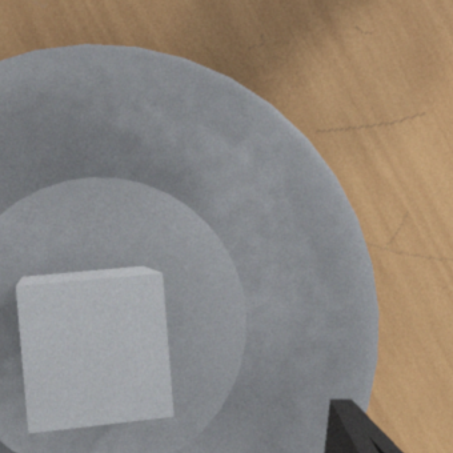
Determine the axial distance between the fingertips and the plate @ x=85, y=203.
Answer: Estimated 0.067 m.
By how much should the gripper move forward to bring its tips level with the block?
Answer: Still 0.024 m.
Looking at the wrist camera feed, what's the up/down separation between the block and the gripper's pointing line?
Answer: Jog 0.004 m up.
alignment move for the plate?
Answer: Correction is 0.007 m to the left and 0.025 m up.
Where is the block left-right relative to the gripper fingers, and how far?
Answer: Maybe 0.002 m to the left.
